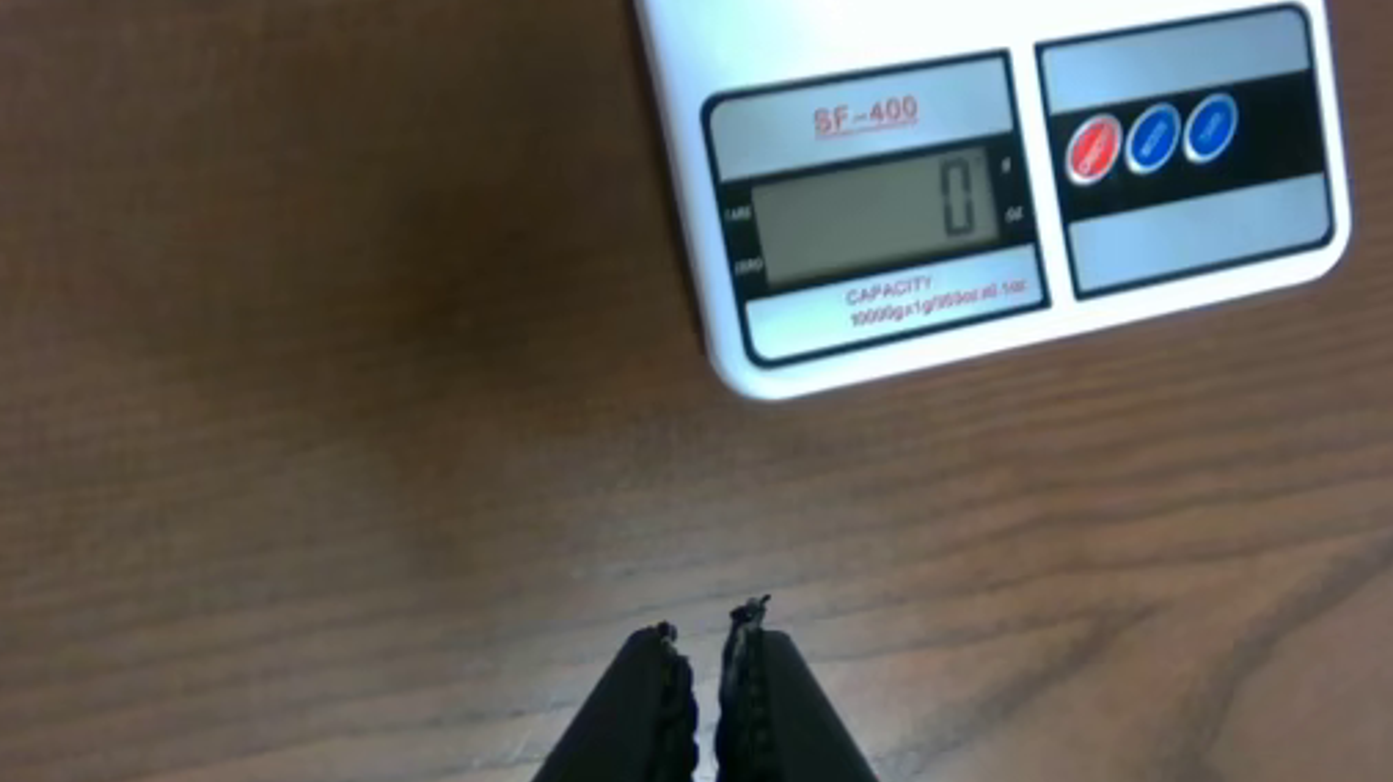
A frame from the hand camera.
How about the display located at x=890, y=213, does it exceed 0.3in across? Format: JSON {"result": true}
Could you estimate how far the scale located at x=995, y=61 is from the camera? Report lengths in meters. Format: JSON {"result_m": 0.187}
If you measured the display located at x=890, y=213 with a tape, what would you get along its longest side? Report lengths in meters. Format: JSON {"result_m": 0.050}
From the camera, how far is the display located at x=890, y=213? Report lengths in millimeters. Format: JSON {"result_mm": 184}
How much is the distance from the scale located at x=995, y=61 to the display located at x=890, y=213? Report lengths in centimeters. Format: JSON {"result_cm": 3.9}
